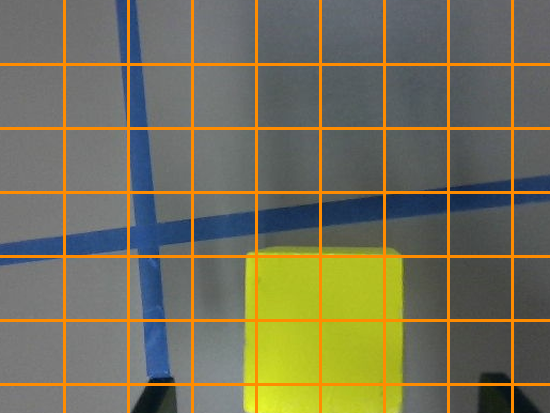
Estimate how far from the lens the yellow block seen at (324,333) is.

about 16.6 centimeters

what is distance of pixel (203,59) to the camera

about 23.3 centimeters

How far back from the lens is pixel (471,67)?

about 21.0 centimeters

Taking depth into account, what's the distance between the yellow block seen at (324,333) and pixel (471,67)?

about 12.9 centimeters

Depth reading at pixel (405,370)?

about 21.5 centimeters

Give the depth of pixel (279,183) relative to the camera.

about 22.5 centimeters

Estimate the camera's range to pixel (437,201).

about 21.2 centimeters

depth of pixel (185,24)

about 23.4 centimeters

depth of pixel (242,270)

about 22.8 centimeters

